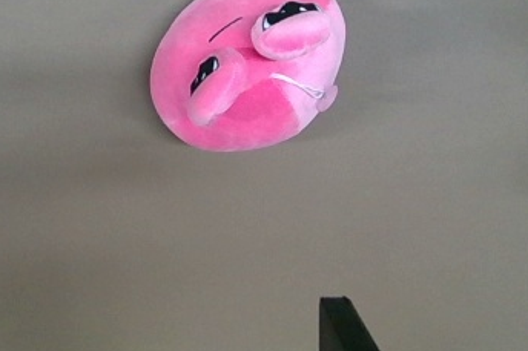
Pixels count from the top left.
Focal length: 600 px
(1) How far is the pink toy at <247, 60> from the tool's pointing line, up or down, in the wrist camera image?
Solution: 2.0 inches up
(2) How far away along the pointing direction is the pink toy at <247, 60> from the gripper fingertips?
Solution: about 12.1 inches
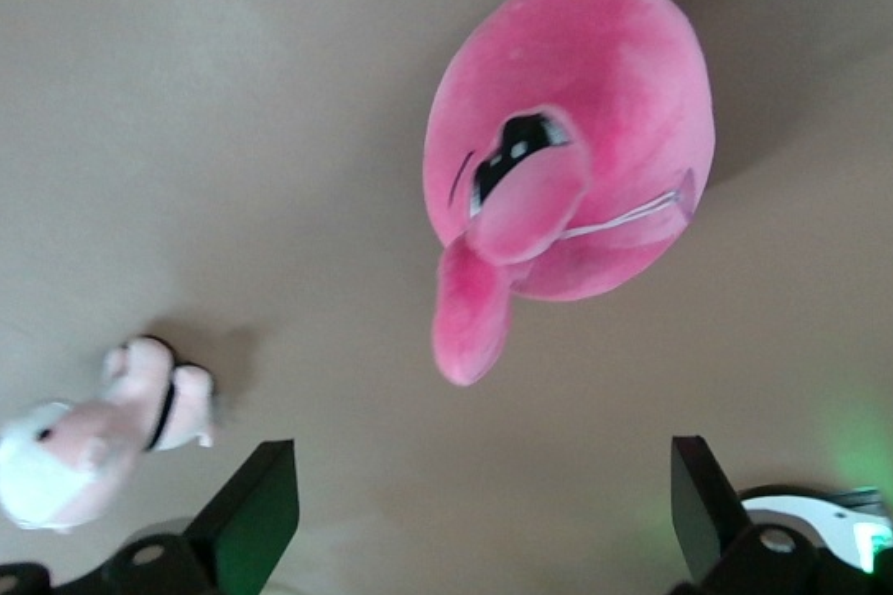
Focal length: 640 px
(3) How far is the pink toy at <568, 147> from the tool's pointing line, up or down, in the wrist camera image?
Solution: 3.0 inches up
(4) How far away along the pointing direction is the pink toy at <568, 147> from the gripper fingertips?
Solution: about 3.1 inches
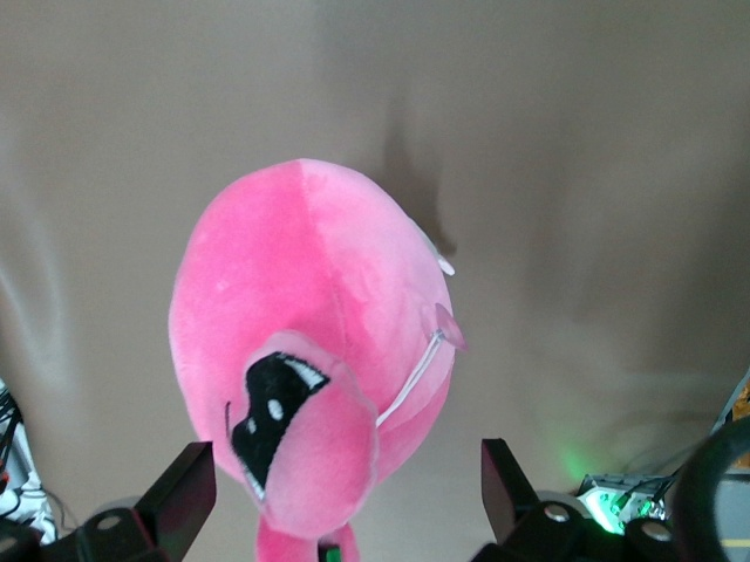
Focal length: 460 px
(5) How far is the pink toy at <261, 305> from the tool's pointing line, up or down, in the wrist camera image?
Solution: 1.9 inches up
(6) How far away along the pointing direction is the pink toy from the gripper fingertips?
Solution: about 1.2 inches
